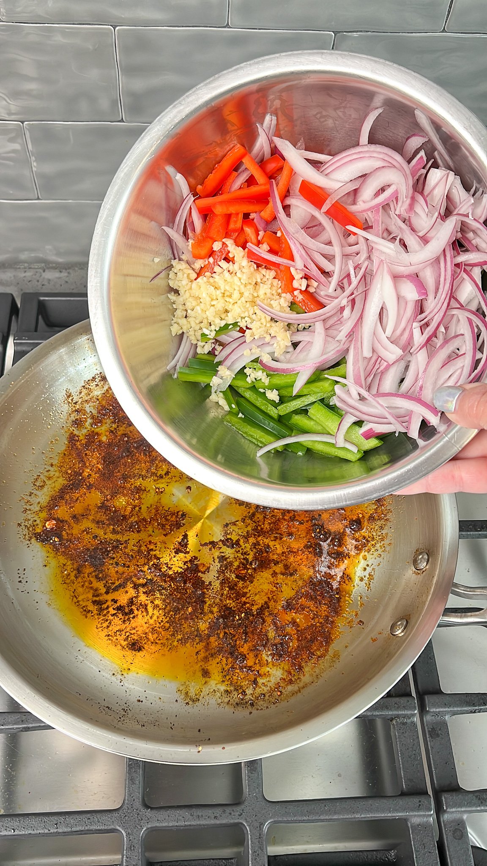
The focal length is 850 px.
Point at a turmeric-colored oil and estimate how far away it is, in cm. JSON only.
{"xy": [190, 565], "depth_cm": 51.9}
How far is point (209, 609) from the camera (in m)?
0.51
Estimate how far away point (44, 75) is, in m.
0.51
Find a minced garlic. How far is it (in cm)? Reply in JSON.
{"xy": [228, 300], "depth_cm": 45.4}
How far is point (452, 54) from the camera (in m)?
0.50
